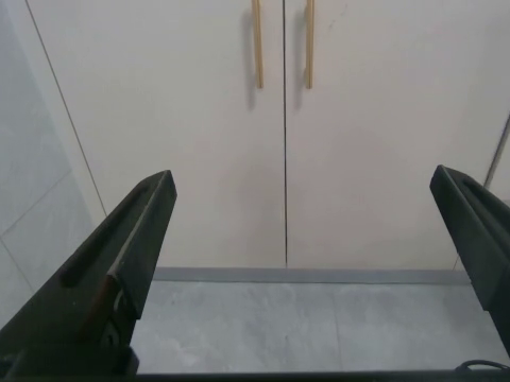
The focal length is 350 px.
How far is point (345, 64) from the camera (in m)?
0.580
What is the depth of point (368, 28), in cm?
54.5
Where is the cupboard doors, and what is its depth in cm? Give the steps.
Pixel: (366, 127)
Endpoints: (287, 134), (498, 134)
Apparent span = 498 - 287 = 211 px
True span ≈ 39.9 cm
Depth = focal length · true span / apparent span = 350 · 39.9 / 211 = 66.2 cm
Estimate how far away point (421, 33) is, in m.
0.548
